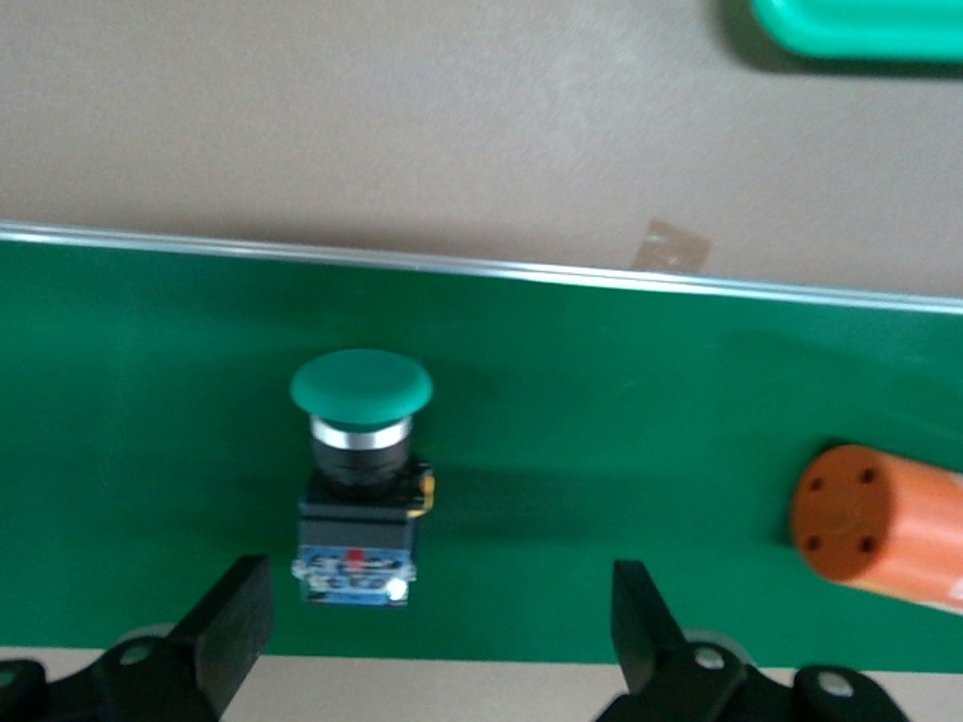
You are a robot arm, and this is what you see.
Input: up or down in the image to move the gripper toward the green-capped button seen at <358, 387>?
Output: up
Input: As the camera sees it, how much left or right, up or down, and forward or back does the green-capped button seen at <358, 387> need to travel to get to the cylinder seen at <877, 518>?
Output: right by 161 mm, down by 42 mm and forward by 14 mm
